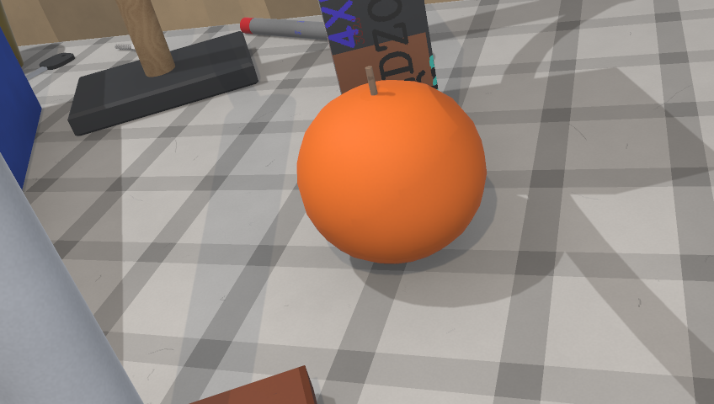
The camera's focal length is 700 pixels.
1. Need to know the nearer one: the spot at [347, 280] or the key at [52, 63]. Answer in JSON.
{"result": "spot at [347, 280]"}
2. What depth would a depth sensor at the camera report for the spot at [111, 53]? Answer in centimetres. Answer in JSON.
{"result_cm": 56.3}
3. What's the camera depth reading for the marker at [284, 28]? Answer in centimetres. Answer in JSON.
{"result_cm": 49.9}
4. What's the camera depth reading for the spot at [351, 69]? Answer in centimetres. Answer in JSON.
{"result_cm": 28.1}
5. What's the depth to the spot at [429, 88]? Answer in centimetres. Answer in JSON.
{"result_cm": 25.2}
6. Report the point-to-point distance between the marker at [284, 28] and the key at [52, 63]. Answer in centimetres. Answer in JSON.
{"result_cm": 20.4}
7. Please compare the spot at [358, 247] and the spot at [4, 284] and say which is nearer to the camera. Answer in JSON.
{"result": "spot at [4, 284]"}
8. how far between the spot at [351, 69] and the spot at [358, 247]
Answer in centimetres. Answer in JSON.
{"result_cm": 7.8}
